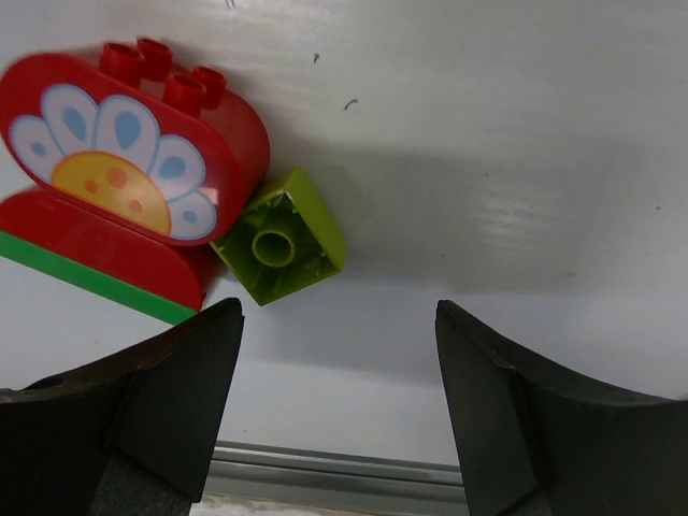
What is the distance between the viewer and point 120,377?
7.7 centimetres

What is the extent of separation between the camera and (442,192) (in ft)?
0.45

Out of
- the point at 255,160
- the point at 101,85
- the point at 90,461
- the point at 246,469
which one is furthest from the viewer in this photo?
the point at 246,469

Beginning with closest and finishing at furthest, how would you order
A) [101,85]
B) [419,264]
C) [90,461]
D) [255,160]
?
[90,461], [101,85], [255,160], [419,264]

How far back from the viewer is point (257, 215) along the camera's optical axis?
127mm

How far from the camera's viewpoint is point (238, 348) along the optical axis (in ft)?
0.48

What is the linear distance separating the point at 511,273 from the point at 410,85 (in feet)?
0.25

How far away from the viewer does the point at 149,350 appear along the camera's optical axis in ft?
0.31

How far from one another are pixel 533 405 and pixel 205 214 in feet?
0.29

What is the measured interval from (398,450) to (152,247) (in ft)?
0.51

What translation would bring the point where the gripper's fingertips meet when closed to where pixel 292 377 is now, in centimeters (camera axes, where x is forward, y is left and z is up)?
(3.8, 2.1, -3.5)

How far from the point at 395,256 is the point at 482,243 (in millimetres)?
31

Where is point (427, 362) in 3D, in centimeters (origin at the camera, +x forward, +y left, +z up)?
(17.7, -3.1, -4.5)

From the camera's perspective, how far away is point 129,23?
11.8cm

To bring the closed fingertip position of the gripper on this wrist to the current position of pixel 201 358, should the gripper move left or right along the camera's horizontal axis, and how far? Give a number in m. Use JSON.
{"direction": "left", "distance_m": 0.034}

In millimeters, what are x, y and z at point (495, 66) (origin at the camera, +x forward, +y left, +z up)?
(118, -40, 53)

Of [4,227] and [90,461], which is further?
[4,227]

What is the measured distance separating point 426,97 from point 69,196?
0.10 m

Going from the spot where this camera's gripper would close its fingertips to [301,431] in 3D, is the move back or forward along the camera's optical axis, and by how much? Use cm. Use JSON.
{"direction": "forward", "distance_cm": 5.7}

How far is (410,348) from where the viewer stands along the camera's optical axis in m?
0.17

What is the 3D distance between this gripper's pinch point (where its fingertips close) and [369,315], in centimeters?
2.1

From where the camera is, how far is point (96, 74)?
96 mm

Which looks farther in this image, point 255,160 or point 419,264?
point 419,264

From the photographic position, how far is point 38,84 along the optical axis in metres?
0.10

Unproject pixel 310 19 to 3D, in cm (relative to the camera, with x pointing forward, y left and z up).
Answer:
(11.5, 1.2, 6.5)

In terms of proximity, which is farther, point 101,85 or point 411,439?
point 411,439
